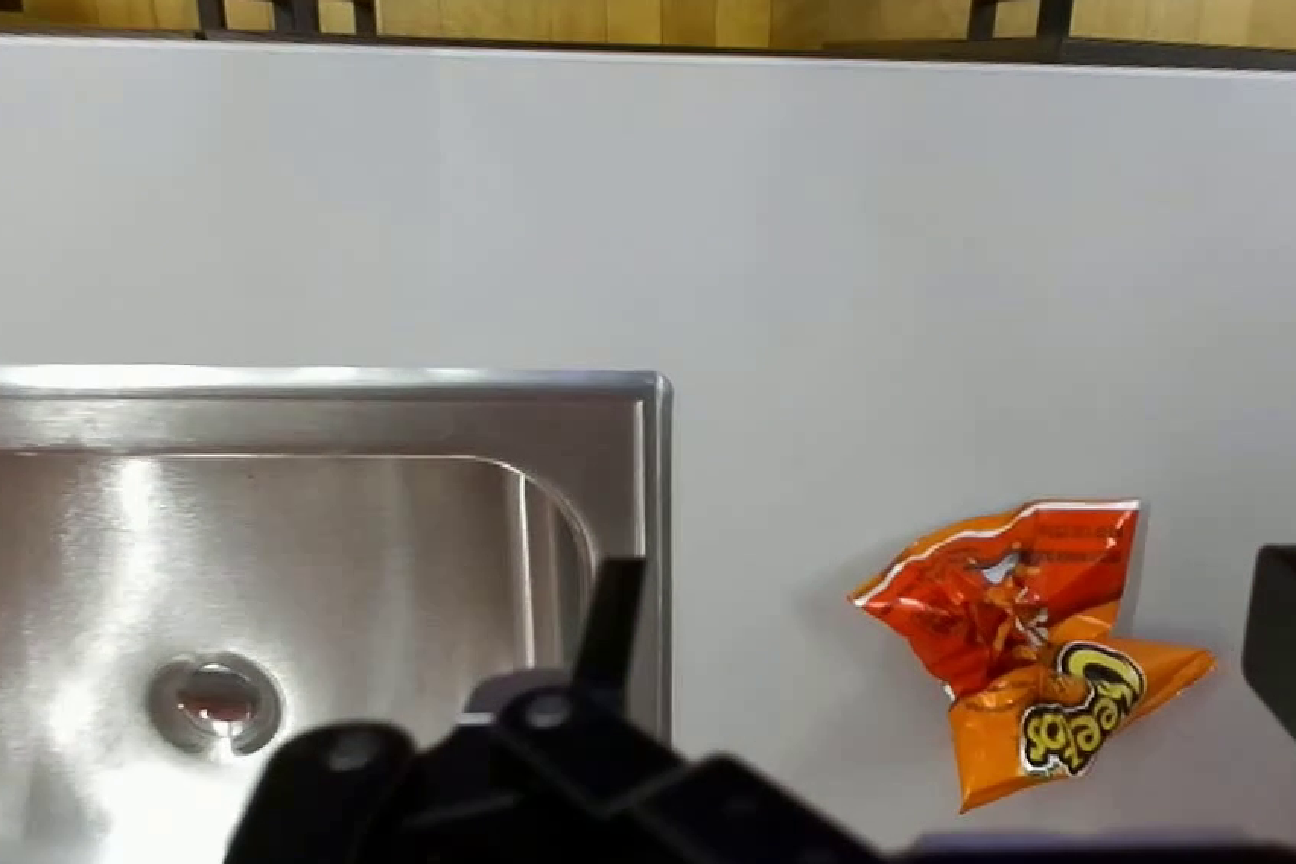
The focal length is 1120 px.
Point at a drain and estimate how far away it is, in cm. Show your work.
Pixel: (215, 695)
Endpoints: (148, 702), (279, 702)
Apparent span = 279 − 148 = 131 px
Physical span ≈ 6.8 cm
Depth = focal length × physical span / apparent span = 1120 × 6.8 / 131 = 58.1 cm
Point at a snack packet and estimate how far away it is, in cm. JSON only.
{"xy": [998, 592], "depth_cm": 45.9}
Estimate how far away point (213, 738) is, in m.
0.589
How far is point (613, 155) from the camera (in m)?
0.395
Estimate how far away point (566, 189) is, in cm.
39.9
